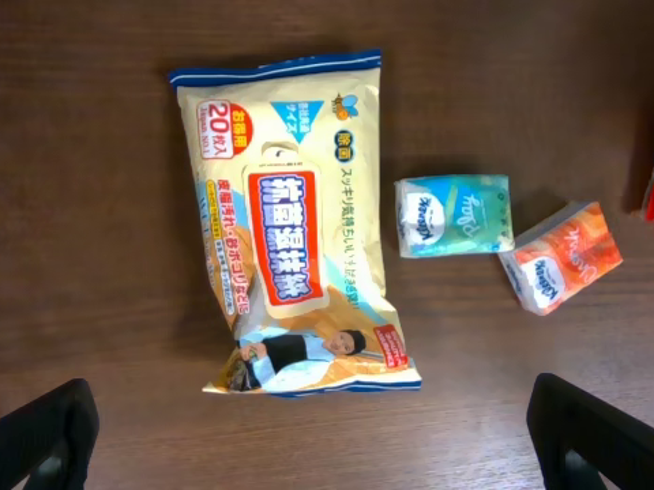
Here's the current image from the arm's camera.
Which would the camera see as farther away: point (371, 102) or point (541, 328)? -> Point (541, 328) is more distant.
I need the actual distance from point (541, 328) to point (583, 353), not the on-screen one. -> ~4.1 cm
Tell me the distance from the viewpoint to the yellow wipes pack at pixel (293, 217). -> It's roughly 27.9 cm from the lens.
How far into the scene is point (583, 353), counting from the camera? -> About 34.2 cm.
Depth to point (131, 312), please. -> Maybe 28.9 cm.
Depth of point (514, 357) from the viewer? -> It's roughly 33.3 cm from the lens.
